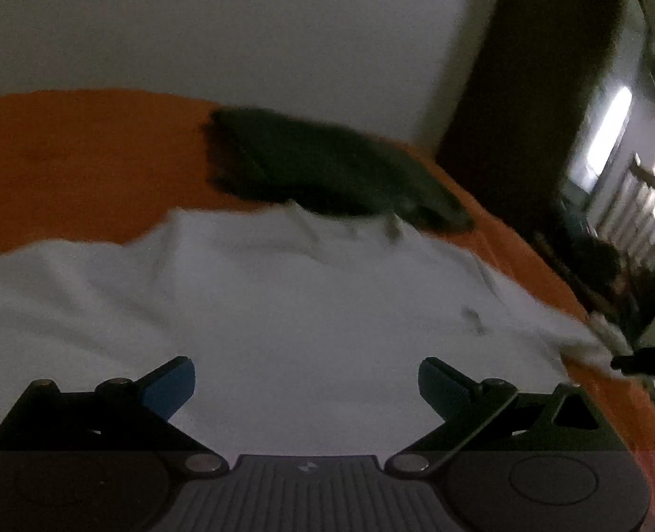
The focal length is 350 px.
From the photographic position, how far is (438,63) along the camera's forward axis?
1201 millimetres

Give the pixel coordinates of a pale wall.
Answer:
(216, 20)

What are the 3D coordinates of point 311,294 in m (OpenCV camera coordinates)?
(-0.017, 0.030, 0.364)

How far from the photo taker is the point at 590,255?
1.002m

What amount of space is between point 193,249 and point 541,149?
4.399ft

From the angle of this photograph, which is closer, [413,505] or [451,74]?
[413,505]

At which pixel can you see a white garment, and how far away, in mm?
[291,298], 349 mm

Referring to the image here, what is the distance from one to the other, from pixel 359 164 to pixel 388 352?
0.364 metres

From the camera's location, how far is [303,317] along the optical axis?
0.336m

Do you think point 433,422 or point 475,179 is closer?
point 433,422

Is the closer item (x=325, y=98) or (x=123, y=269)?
(x=123, y=269)

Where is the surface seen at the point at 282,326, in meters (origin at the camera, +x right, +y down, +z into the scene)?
(-0.041, 0.055, 0.318)

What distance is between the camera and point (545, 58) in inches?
41.61

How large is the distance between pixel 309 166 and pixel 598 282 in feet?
3.521

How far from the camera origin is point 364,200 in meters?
0.520

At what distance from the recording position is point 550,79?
1068mm

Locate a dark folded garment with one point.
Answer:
(324,167)

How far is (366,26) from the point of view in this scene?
98.8cm

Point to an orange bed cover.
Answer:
(52, 167)

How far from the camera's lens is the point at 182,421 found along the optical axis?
0.702 feet

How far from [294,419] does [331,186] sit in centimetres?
34.4
